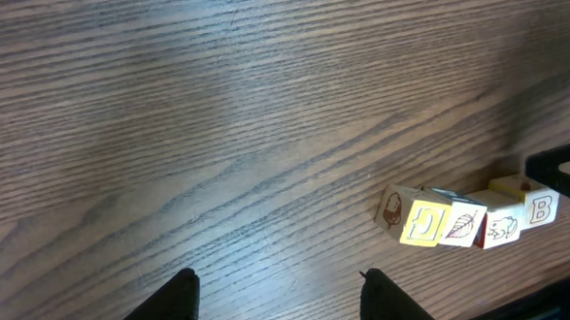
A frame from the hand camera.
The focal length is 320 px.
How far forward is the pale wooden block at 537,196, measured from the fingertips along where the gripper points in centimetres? 11.6cm more.
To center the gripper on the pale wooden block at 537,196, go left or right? The answer is right.
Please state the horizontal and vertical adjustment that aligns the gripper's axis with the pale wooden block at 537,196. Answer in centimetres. You'd move 18.0cm to the right and 3.6cm down.
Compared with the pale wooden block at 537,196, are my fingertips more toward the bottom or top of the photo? The fingertips are nearer the bottom of the photo than the pale wooden block at 537,196.
